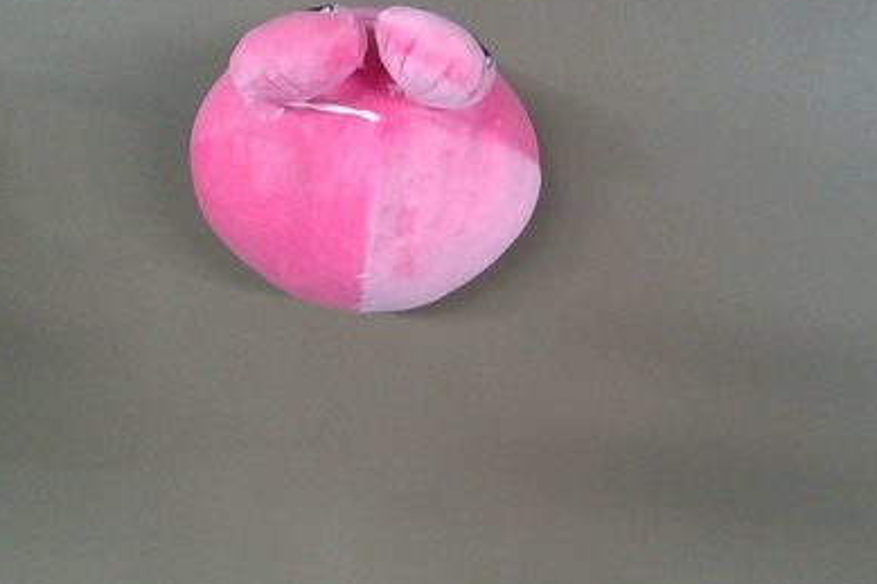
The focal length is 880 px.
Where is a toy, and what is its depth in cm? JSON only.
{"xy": [364, 140], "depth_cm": 40.5}
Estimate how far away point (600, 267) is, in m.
0.567
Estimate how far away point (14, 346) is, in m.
0.576
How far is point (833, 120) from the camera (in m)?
0.544
